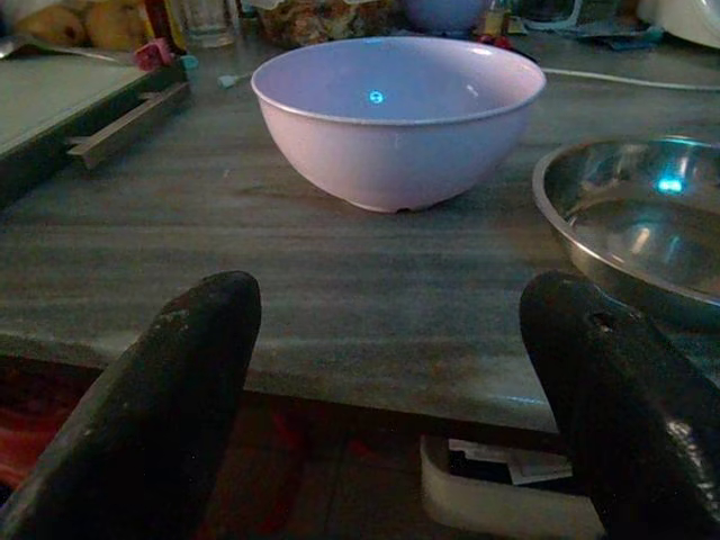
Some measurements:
Q1. If I'm looking through this camera, how far away is pixel (462, 369)?
(1) 3.3 inches (2) 6.3 inches (3) 0.9 inches (4) 1.8 inches
A1. (2)

Q2. Find the depth of pixel (619, 210).
(1) 12.9 inches (2) 19.0 inches (3) 27.8 inches (4) 8.8 inches
A2. (4)

Q3. If I'm looking through this camera, how far away is pixel (511, 296)?
(1) 7.4 inches (2) 13.6 inches
A3. (1)

Q4. I need to know if pixel (235, 29) is closer than 10 inches to the camera.
(1) No (2) Yes
A4. (1)

Q5. Estimate depth: pixel (345, 482).
(1) 32.8 inches (2) 21.8 inches
A5. (1)

Q6. How far away does pixel (19, 432) sit from the point where this was shot?
(1) 16.9 inches (2) 63.3 inches (3) 8.7 inches (4) 32.7 inches
A6. (1)

Q7. Distance between pixel (511, 296) and pixel (619, 210) please
(1) 1.2 inches (2) 2.0 inches (3) 3.3 inches
A7. (3)

Q8. I want to know how far pixel (629, 444) is from the camera.
(1) 2.5 inches (2) 1.6 inches
A8. (1)

